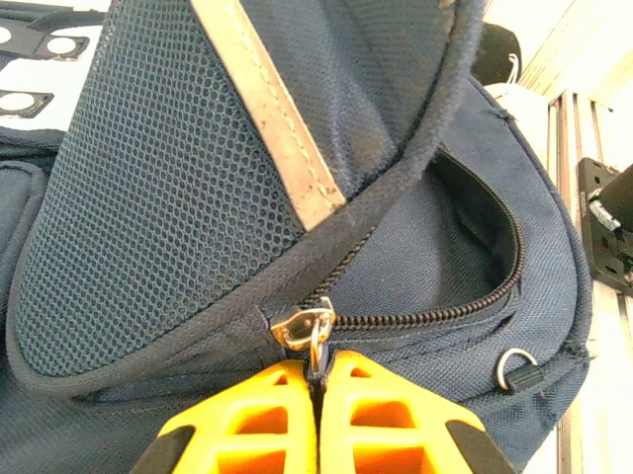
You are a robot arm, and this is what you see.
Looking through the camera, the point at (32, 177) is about 6.1 in away.
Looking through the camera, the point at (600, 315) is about 12.6 in away.
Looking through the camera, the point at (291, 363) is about 3.3 in away.
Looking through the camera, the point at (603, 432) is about 10.0 in away.
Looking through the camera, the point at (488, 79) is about 16.8 in away.
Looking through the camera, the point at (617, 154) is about 20.4 in away.
